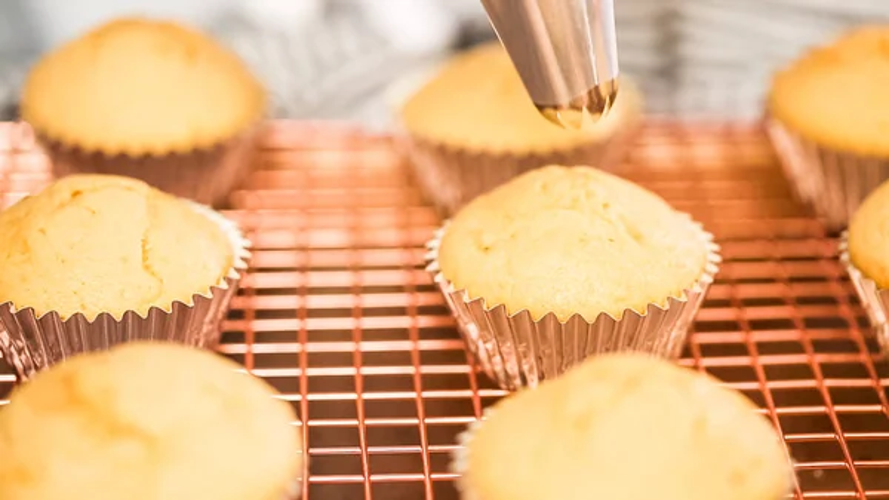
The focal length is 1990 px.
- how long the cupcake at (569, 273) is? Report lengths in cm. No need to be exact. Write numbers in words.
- Seven centimetres
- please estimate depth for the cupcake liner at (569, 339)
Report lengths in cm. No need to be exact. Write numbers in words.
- Forty-eight centimetres
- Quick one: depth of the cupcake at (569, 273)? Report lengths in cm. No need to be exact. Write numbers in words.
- Forty-eight centimetres
